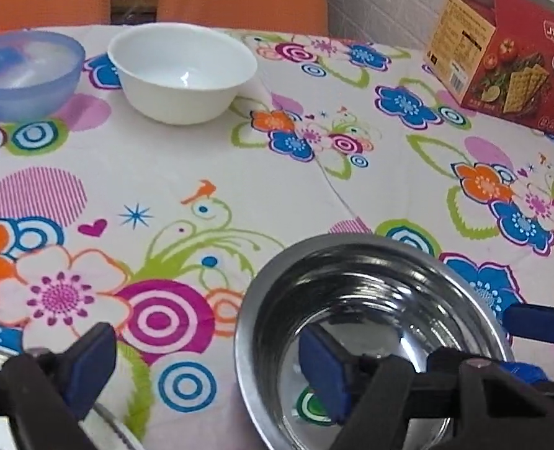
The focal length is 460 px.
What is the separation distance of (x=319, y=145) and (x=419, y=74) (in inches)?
10.40

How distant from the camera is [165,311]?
0.751 ft

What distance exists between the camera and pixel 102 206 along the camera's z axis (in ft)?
0.873

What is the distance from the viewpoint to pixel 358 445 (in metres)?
0.071

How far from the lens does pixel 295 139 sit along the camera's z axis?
367mm

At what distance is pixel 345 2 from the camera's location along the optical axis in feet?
3.559

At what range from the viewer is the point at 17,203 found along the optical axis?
0.811 ft

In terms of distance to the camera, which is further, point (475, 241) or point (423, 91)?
point (423, 91)

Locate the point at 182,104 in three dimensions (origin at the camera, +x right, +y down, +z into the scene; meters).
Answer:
(-0.064, -0.084, 0.309)

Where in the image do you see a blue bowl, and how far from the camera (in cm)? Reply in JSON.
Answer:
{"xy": [21, 73], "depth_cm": 31.7}

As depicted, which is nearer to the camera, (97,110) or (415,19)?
(97,110)

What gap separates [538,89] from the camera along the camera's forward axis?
19.66 inches

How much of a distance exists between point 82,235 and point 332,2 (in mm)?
1111

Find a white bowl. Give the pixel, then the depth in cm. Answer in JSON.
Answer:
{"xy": [182, 72], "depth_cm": 37.7}

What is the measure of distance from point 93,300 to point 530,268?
1.066ft

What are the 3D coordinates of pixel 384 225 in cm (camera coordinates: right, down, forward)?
(7.7, 0.0, 32.4)

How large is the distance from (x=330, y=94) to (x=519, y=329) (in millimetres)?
294

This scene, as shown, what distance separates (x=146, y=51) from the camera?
0.353 meters

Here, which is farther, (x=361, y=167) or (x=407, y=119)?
(x=407, y=119)
